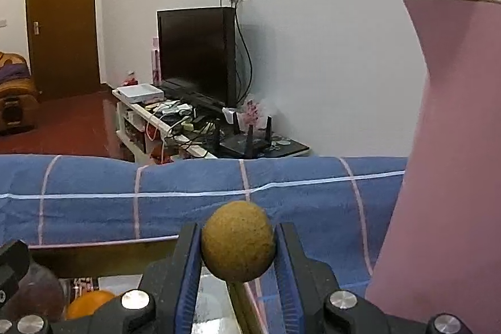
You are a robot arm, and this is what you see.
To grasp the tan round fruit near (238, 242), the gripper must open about two centimetres.
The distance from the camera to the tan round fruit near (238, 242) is eleven centimetres.
